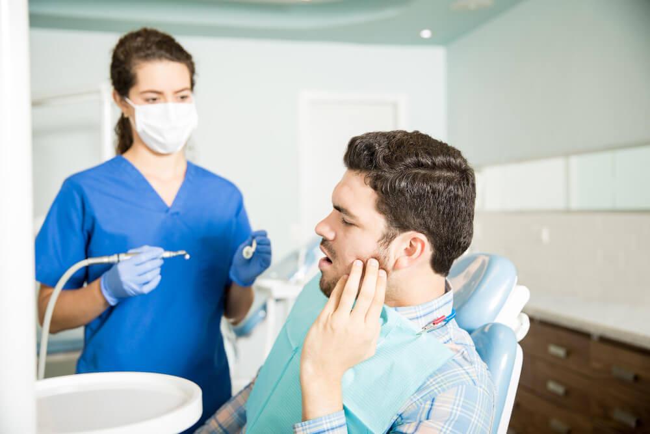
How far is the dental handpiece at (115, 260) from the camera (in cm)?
116.7
